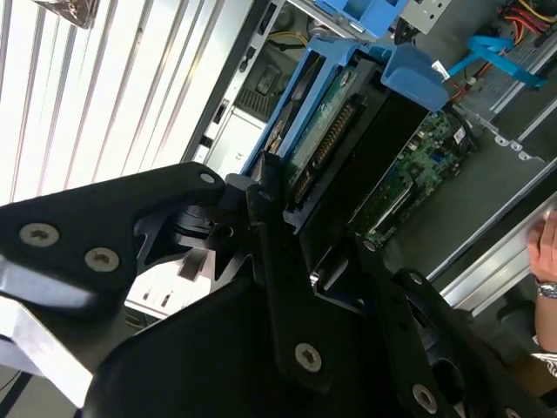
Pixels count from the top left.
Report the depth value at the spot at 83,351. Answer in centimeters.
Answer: ~6.1 cm
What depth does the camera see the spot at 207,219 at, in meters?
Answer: ~0.109 m
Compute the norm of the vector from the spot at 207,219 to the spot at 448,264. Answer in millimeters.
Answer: ~397 mm
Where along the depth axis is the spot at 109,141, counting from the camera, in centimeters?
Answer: ~53.6 cm
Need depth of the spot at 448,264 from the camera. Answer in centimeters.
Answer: ~42.3 cm
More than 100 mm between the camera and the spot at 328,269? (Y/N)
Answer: Y
